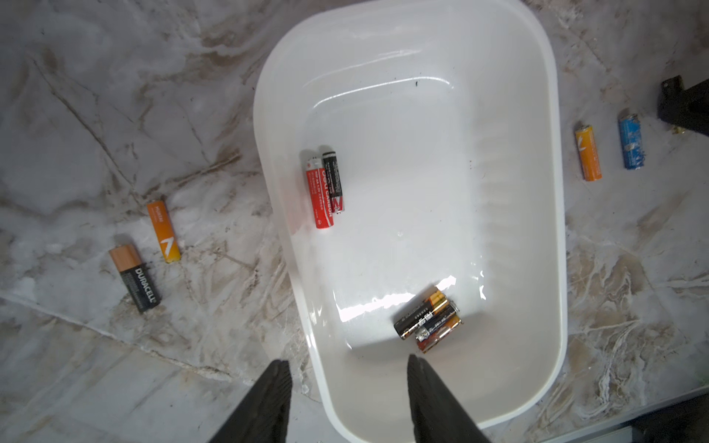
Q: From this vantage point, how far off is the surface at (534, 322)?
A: Its depth is about 17.7cm.
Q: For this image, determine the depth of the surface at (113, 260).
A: Its depth is about 17.7cm.
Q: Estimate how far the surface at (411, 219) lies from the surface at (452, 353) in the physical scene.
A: approx 12.0cm
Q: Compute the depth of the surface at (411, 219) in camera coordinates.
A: I'd estimate 20.5cm.
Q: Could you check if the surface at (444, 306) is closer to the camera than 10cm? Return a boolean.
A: False
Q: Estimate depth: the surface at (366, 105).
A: It's about 18.6cm away.
